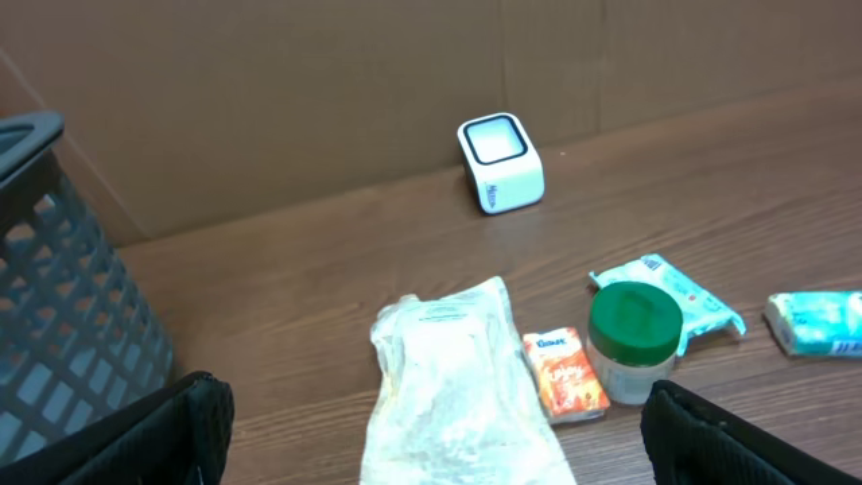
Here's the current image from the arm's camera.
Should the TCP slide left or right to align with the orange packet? right
